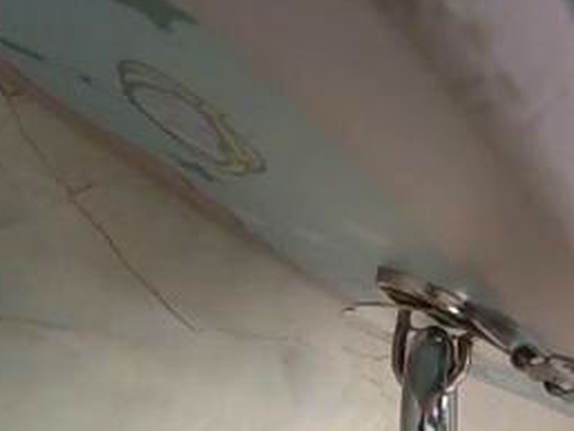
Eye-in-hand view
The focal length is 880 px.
Question: How far away does the point at (356, 423) sit from the point where this was shot (centimeters)?
Answer: 16.9

Question: how far is the point at (39, 407) from the point at (27, 211) in real life
Answer in centimeters.
Answer: 2.6

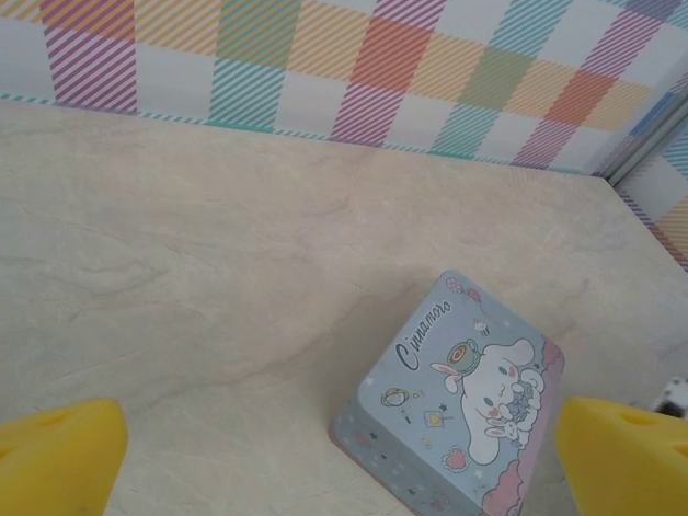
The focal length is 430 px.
Question: How far away does the point at (399, 469) sit from the point where this was shot (centimeters)?
Answer: 30.0

Question: how far is the point at (195, 238) from the point at (648, 249) in real life
Answer in centimeters.
Answer: 70.5

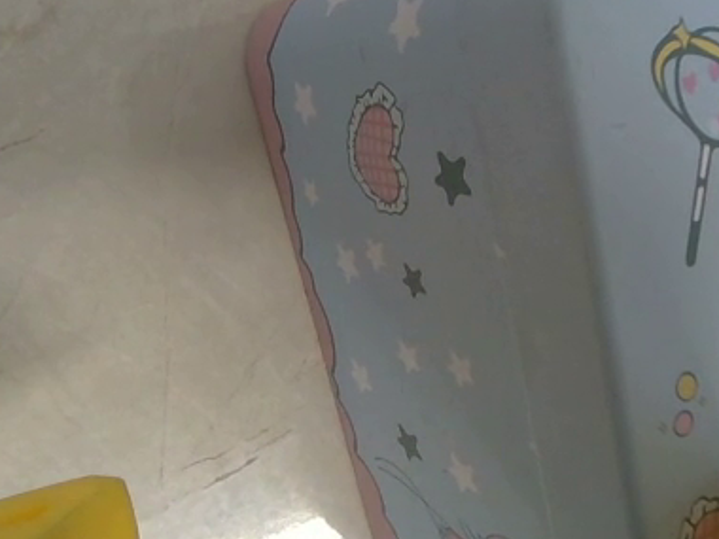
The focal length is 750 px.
Question: How far away does the point at (241, 443) sit from the point where this was shot (centimeters)?
Answer: 13.8

Question: how far is the point at (241, 443) from the point at (485, 235) in real life
Answer in centimeters.
Answer: 7.4

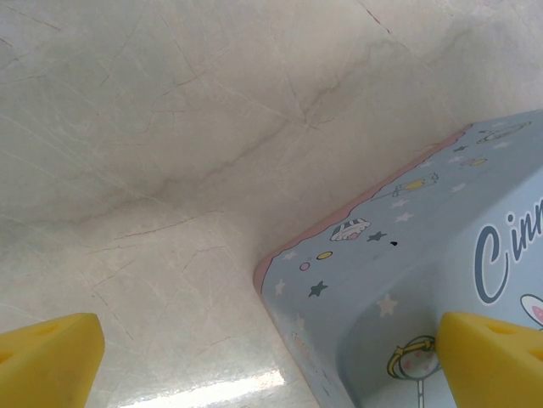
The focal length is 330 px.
Question: How far away does the point at (419, 150) sit from the point where this was shot (centimeters)?
Answer: 18.5

Question: how far is the point at (231, 297) from the point at (354, 69) in real life
Answer in centimeters.
Answer: 12.6

